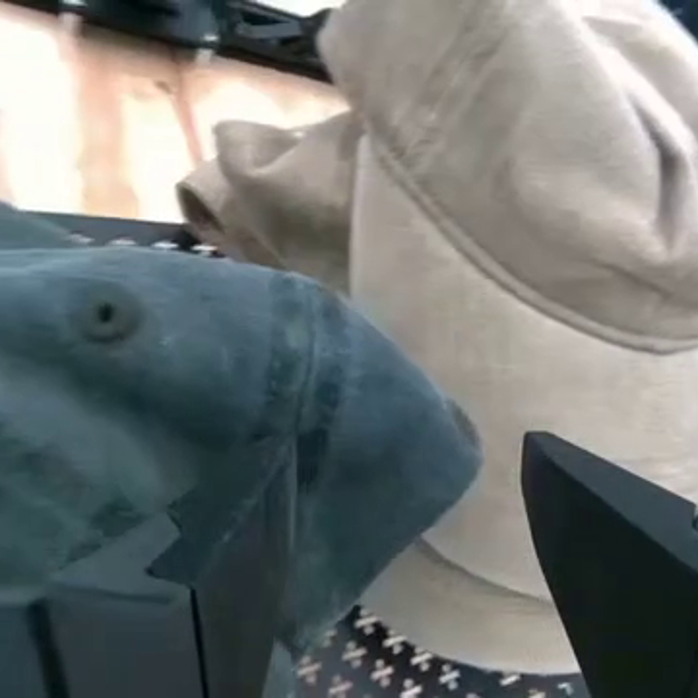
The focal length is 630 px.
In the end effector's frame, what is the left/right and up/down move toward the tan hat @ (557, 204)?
right 40 millimeters and up 37 millimeters
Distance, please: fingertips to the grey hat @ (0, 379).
79 millimeters
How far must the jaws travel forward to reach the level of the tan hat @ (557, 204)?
64 millimeters
